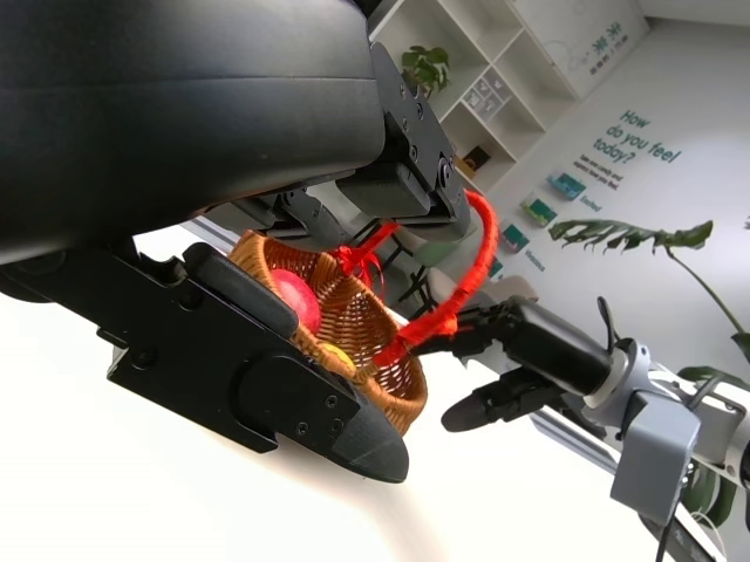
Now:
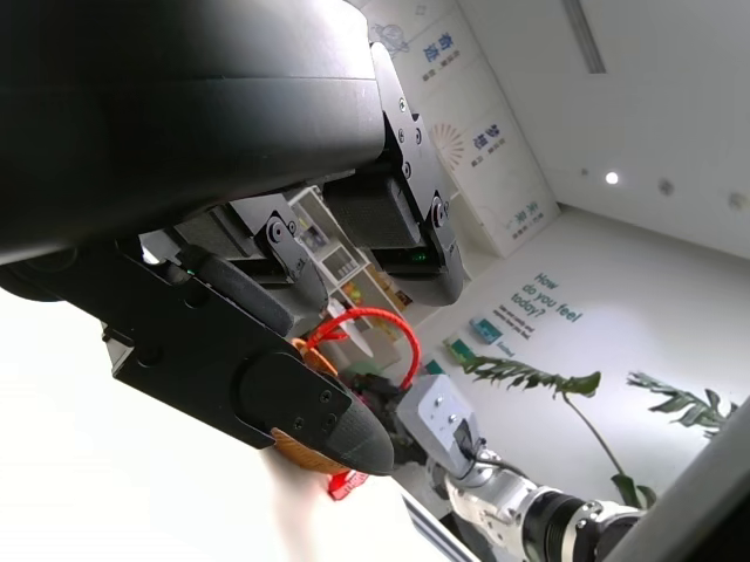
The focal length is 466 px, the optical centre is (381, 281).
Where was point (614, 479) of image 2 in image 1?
[735, 338]
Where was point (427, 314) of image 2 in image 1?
[499, 177]
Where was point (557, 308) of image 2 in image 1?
[649, 149]
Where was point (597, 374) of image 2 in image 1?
[708, 223]
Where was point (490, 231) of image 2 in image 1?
[563, 70]
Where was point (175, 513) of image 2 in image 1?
[315, 523]
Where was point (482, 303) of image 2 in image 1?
[559, 156]
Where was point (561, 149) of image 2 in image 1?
out of view
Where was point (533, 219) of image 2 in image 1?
[616, 45]
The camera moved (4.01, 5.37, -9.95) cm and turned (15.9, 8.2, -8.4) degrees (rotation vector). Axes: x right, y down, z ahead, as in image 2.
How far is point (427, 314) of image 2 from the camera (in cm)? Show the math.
In image 1: (499, 177)
Lens distortion: small
With the camera's turn undone = (499, 177) rotated by (-15.9, -8.2, 8.4) degrees = (432, 321)
Disparity in y = 321 - 314 = 7 px, too small to triangulate
Depth by eye ≈ 422.6 cm
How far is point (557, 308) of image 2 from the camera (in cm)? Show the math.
In image 1: (649, 149)
Lens distortion: small
With the camera's turn undone = (649, 149) rotated by (-15.9, -8.2, 8.4) degrees = (566, 317)
Disparity in x = 566 - 557 = 9 px, too small to triangulate
Depth by eye ≈ 332.8 cm
